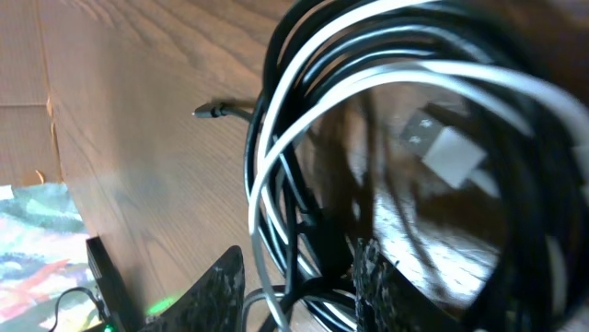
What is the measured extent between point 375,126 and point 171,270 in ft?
0.868

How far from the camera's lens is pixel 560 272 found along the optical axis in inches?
2.80

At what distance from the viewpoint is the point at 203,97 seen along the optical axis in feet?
0.635

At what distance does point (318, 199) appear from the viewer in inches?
5.33

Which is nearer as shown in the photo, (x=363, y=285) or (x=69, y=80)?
(x=363, y=285)

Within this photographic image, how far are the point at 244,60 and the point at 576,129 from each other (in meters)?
0.136

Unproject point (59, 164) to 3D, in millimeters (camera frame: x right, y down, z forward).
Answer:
(-620, 0, 788)

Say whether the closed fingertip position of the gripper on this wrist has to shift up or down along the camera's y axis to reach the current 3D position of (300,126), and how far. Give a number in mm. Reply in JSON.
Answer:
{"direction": "up", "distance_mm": 46}

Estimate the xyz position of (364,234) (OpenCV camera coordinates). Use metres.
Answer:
(0.029, 0.028, 0.120)

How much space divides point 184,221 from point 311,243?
6.80 inches

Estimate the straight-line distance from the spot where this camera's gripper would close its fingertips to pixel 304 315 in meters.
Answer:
0.076

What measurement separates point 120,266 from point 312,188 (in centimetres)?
44.9

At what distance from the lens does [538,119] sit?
6.8 centimetres

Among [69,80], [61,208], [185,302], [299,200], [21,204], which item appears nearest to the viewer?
[185,302]

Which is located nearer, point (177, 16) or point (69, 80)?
point (177, 16)

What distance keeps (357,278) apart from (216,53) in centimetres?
14.5

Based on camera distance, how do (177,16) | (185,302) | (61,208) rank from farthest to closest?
(61,208) → (177,16) → (185,302)

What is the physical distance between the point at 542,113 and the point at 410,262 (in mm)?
63

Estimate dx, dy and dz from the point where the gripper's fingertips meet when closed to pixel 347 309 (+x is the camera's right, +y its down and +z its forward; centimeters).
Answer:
(2.0, 1.7, 1.2)

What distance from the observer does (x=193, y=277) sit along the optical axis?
257mm

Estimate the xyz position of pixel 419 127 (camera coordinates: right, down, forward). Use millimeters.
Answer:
(42, -12, 98)

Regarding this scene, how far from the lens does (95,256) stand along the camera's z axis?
0.517 m

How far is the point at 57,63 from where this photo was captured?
564 millimetres

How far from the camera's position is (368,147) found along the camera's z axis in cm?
11.3

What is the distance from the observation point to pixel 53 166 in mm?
781

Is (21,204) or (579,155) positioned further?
(21,204)

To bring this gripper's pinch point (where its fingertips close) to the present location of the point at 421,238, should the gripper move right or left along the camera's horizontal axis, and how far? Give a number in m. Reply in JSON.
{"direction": "right", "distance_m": 0.045}
